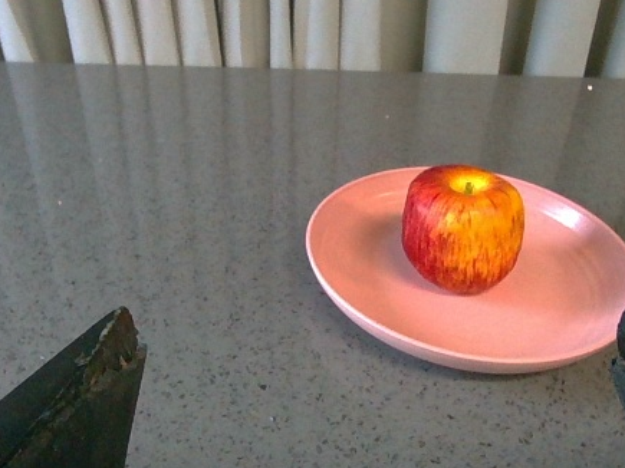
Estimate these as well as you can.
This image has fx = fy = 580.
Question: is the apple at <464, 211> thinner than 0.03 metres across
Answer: No.

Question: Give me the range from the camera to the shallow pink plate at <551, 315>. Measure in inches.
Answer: Approx. 12.8 inches.

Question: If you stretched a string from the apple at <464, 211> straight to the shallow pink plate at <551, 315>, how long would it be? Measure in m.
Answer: Approx. 0.082 metres.

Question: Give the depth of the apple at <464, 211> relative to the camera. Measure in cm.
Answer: Approx. 30.8 centimetres.

